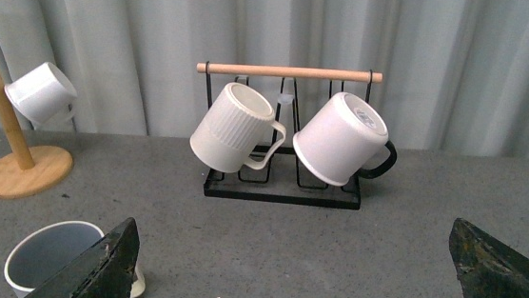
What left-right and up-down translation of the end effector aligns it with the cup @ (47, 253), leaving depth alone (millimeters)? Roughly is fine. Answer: left: 213; down: 209
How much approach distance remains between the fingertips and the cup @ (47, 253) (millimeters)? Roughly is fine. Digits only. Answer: 187
